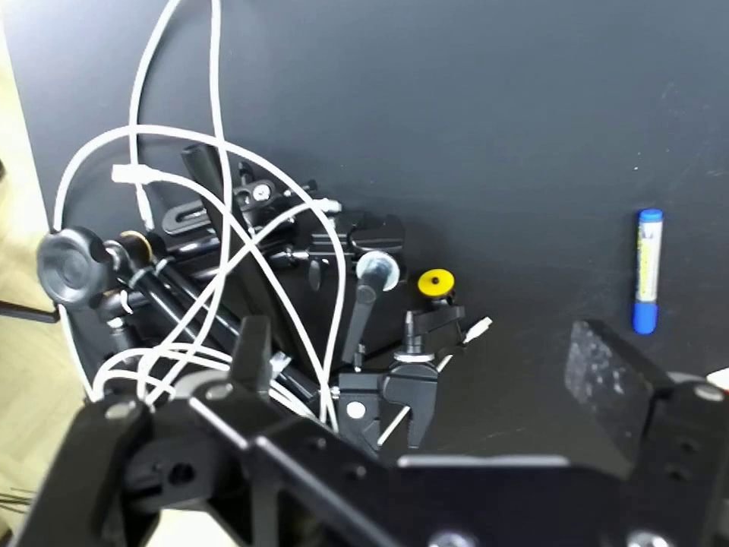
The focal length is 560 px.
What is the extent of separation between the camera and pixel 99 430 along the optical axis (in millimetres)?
97

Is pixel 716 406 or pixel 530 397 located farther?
pixel 530 397

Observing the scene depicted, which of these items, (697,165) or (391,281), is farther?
(697,165)

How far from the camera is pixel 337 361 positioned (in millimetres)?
520

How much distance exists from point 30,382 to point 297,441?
73.77 inches

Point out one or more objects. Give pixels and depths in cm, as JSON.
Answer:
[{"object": "marker", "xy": [648, 271], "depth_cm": 55.5}]

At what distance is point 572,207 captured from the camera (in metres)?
0.547

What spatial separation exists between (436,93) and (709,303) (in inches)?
13.65

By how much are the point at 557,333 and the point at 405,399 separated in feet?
0.692

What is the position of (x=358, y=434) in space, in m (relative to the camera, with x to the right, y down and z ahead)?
(-0.006, 0.143, 0.493)

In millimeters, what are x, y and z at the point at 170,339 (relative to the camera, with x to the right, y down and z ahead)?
(-175, 59, 488)

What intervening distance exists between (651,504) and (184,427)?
0.266 feet

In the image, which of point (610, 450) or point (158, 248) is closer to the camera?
point (158, 248)

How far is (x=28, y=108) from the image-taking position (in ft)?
1.695

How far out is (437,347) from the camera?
571 mm

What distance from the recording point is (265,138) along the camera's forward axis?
52.5 centimetres

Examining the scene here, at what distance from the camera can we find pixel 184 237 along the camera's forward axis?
0.560 m

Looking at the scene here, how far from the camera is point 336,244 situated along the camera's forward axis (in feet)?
1.500
